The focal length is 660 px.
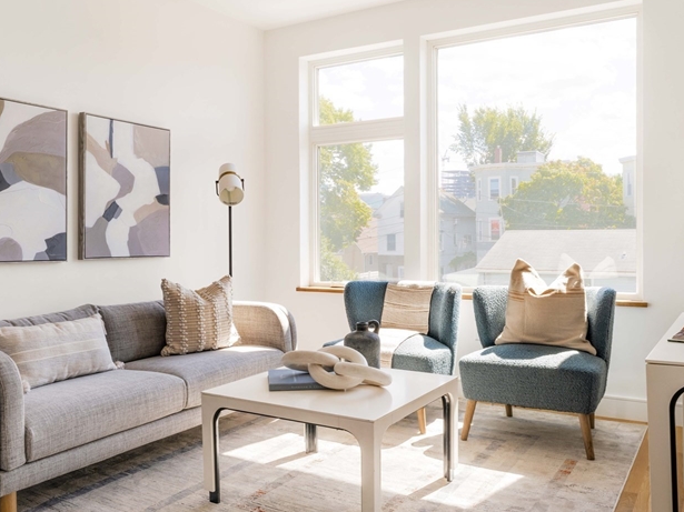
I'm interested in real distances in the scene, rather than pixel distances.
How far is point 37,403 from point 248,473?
0.98m

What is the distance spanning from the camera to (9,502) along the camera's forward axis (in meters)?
2.47

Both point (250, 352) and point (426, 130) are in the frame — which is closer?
point (250, 352)

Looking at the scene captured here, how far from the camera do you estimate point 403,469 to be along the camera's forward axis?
3065 mm

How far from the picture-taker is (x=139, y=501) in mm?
2695

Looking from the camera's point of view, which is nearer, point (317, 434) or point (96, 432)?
point (96, 432)

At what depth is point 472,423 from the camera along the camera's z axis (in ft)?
12.4

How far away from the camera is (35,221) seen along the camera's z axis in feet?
11.5

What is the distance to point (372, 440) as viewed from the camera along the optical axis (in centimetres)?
228

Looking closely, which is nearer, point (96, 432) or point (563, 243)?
point (96, 432)

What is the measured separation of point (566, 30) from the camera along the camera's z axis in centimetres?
435

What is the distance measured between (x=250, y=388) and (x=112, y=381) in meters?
0.72

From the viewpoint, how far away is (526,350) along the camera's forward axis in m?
3.60

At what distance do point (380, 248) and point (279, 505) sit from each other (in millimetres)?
2596

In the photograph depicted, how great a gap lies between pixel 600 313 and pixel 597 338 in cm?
13

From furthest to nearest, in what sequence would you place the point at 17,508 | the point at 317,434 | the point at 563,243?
the point at 563,243 → the point at 317,434 → the point at 17,508

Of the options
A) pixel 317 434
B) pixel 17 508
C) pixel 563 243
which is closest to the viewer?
pixel 17 508

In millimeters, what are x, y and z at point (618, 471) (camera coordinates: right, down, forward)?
(1281, 1000, 3077)

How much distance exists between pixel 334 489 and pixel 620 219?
2510 millimetres

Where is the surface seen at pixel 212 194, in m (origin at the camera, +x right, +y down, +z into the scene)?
(-0.93, -0.44, 4.76)

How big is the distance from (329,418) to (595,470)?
1.47 metres

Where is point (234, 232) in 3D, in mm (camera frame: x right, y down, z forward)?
(-819, -176, 4983)

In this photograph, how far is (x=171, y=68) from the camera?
4441 millimetres
